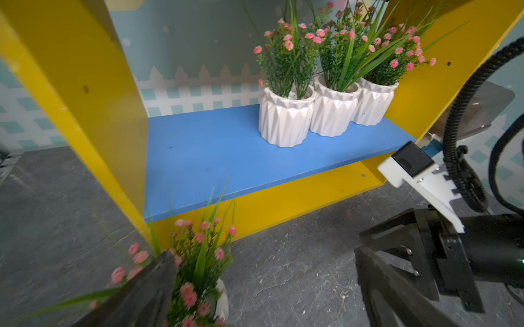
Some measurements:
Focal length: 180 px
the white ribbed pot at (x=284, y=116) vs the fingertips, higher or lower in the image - higher
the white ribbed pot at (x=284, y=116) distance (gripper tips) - 21.4 centimetres
